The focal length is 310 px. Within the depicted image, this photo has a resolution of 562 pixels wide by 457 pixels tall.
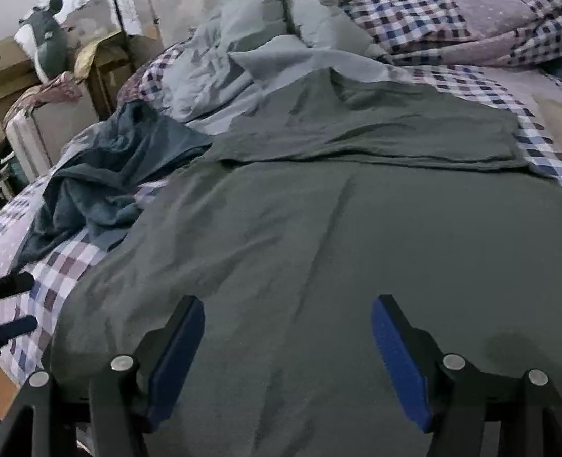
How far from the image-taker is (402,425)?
0.127 m

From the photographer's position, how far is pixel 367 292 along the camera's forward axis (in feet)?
0.640

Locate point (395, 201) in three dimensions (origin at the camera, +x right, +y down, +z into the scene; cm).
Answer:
(10.3, -2.4, 26.7)

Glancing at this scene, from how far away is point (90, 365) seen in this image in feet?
0.695

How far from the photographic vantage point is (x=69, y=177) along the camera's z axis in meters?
0.336

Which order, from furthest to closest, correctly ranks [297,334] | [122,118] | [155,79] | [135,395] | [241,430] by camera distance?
[155,79], [122,118], [297,334], [241,430], [135,395]

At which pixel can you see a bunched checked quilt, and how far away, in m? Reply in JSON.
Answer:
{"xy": [497, 14], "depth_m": 0.556}

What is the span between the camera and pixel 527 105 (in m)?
0.406

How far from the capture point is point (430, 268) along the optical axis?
7.87 inches

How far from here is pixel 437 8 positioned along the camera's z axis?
631 millimetres

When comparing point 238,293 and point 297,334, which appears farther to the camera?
point 238,293

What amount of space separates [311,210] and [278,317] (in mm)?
106

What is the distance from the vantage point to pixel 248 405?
0.156m

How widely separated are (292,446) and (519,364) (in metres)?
0.134

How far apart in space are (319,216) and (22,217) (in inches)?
24.74

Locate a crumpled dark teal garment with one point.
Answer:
(117, 170)

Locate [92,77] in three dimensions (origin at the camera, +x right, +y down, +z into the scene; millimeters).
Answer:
(-967, -759, 1244)

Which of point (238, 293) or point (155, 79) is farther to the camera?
point (155, 79)

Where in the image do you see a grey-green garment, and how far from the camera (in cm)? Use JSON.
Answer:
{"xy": [345, 272], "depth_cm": 20.9}

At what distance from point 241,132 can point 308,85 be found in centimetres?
16.3
